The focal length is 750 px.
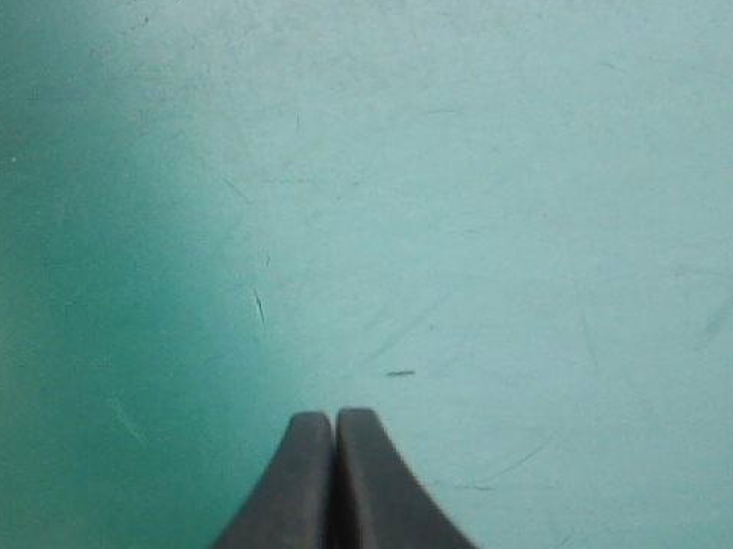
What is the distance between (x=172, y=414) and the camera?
0.217 metres

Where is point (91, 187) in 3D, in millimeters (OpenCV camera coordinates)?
(-90, -29, 242)

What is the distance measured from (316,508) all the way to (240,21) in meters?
0.215

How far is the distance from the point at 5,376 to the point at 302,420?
147mm

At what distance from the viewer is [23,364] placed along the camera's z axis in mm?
222

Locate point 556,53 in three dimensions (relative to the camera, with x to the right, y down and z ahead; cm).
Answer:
(6.4, -7.5, 25.9)

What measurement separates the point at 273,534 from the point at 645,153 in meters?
0.205

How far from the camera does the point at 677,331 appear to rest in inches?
8.98

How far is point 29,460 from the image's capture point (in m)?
0.213

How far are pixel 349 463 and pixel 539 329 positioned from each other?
141 millimetres

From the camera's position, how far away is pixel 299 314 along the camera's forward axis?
22.8 cm

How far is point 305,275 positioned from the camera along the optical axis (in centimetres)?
23.2

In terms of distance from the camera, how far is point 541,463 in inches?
8.45

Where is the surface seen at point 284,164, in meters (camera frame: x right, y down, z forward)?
(-0.027, -0.036, 0.245)

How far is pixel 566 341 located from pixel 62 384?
5.91 inches

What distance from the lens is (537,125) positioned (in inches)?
9.86

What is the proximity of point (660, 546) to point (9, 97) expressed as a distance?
0.245 meters

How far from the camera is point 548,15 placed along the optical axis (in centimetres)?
26.4
